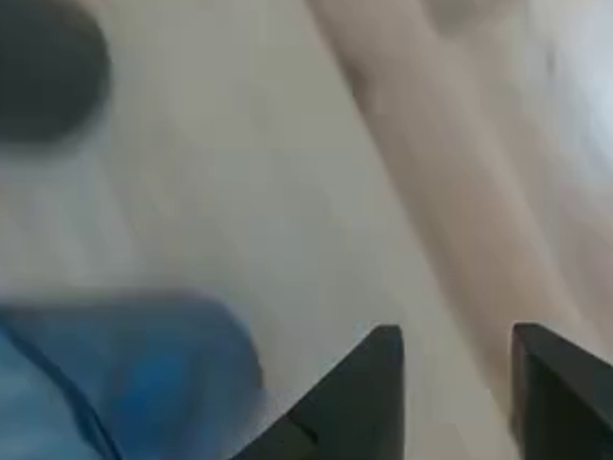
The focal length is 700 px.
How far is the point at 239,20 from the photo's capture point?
230mm

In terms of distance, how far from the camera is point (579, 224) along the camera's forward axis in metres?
0.250

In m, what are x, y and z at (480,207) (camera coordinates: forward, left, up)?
(0.258, -0.066, 0.008)

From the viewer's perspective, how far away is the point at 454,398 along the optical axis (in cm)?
22.4

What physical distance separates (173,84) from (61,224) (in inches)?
2.43

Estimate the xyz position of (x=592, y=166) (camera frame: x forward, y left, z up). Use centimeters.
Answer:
(24.7, -10.6, 2.3)

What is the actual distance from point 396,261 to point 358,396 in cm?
14.8

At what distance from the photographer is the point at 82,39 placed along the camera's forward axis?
0.230 m

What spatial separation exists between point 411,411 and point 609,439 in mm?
166

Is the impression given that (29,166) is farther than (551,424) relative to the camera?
Yes

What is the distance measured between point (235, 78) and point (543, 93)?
0.366 ft

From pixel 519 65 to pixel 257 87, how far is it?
98 mm

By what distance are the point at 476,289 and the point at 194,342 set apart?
4.13 inches

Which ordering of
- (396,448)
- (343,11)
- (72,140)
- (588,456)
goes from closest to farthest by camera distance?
1. (588,456)
2. (396,448)
3. (72,140)
4. (343,11)

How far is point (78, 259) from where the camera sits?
24.8 cm

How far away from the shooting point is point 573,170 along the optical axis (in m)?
0.249

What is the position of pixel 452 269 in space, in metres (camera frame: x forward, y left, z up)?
(0.262, -0.056, -0.015)

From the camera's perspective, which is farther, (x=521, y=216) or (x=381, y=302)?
(x=521, y=216)

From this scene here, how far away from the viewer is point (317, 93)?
226mm

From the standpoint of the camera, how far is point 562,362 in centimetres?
8.6

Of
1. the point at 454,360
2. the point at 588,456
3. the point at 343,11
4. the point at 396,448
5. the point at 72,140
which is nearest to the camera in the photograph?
the point at 588,456

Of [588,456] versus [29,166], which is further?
[29,166]

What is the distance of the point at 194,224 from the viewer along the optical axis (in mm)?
238
